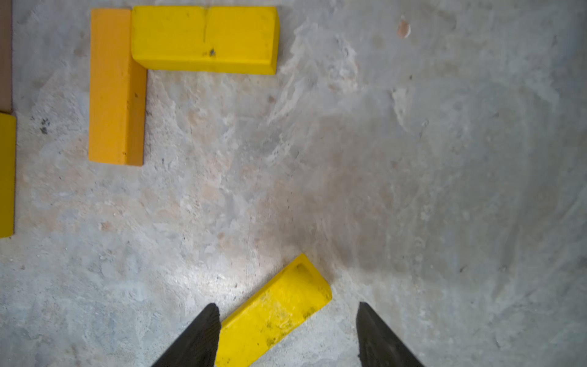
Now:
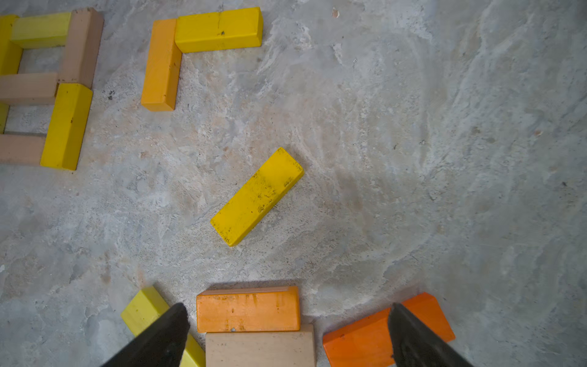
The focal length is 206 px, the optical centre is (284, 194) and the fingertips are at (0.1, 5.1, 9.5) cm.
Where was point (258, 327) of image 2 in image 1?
out of view
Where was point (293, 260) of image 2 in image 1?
out of view
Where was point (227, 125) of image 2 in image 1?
[221, 201]
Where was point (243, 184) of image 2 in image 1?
[246, 299]
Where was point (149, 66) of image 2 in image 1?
[94, 90]
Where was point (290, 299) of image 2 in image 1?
out of view
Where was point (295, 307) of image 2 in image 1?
out of view
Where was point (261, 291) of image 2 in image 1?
out of view
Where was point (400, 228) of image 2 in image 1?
out of view
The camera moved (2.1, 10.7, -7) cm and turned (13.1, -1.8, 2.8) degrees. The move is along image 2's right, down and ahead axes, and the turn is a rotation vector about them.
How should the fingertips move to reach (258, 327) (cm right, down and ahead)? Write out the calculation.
In image 1: out of view, so can't triangulate
Depth ≈ 17.1 cm
Right of the camera ≈ -2.1 cm
Down from the camera ≈ 10.2 cm
Offset = (right, down, depth) - fingertips = (-2.1, 10.2, 17.1) - (0.1, 5.1, 9.5) = (-2.2, 5.1, 7.6) cm
Would closing now pinch that exact spot? no
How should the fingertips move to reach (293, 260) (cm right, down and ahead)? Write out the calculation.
In image 1: out of view, so can't triangulate
Depth ≈ 18.5 cm
Right of the camera ≈ 0.8 cm
Down from the camera ≈ 5.5 cm
Offset = (right, down, depth) - fingertips = (0.8, 5.5, 18.5) - (0.1, 5.1, 9.5) = (0.7, 0.4, 9.0) cm
Would closing now pinch that exact spot? no
